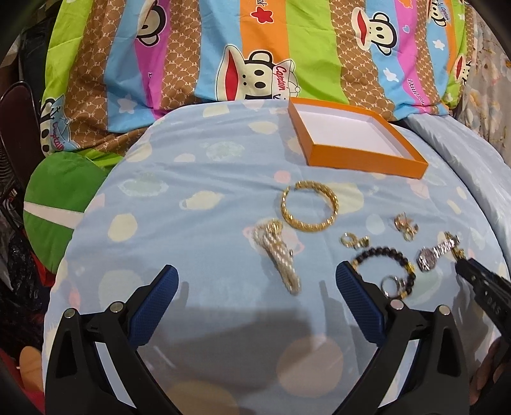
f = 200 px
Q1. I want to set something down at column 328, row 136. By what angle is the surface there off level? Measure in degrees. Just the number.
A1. 1

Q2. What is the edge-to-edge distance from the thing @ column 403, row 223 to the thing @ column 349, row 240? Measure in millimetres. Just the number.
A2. 47

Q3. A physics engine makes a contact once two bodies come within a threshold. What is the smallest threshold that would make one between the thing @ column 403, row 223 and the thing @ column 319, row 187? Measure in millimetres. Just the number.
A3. 69

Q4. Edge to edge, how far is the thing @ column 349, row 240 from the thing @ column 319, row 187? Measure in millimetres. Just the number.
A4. 15

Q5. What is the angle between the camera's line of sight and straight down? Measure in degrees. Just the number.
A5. 41

